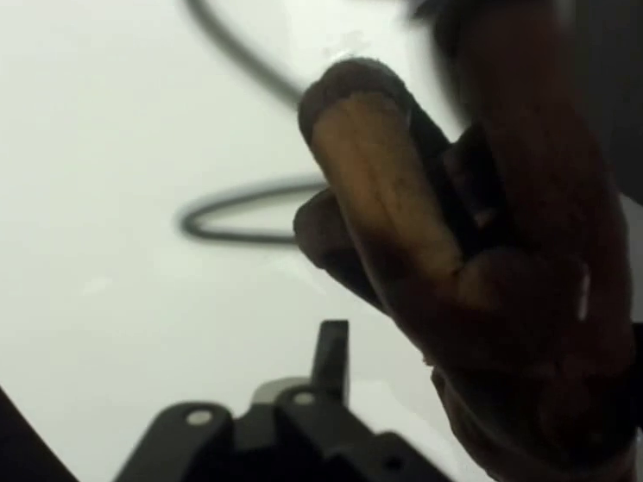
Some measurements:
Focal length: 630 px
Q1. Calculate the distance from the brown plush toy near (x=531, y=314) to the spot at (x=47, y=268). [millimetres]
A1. 192 mm

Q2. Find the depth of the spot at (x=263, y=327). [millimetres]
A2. 250 mm

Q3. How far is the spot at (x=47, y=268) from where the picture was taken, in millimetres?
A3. 256 mm

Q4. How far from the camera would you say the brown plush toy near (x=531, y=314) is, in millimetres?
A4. 141 mm

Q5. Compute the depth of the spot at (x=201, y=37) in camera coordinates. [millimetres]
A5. 199 mm

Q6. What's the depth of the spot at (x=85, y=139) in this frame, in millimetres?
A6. 225 mm

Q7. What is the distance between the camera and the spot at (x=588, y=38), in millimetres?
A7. 177 mm

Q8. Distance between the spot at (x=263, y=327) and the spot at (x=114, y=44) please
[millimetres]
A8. 113 mm

